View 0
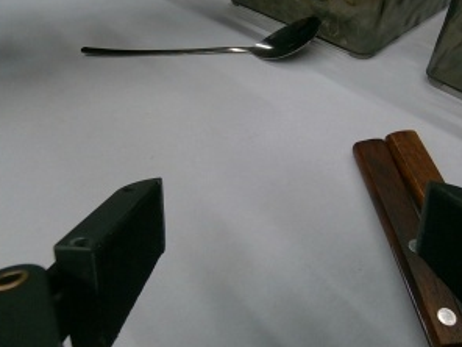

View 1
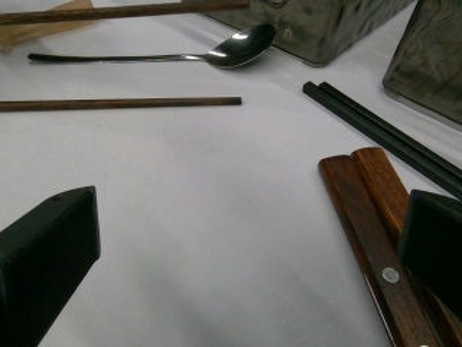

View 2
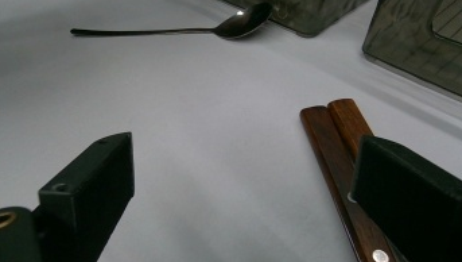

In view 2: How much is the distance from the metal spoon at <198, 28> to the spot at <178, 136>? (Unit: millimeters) 118 mm
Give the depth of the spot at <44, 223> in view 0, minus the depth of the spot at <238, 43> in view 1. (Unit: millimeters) -40 mm
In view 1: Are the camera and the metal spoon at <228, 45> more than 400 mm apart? no
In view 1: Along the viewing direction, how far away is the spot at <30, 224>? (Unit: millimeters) 61 mm
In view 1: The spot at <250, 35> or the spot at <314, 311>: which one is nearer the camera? the spot at <314, 311>
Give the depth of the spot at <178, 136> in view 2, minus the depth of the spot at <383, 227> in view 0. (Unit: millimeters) 37 mm
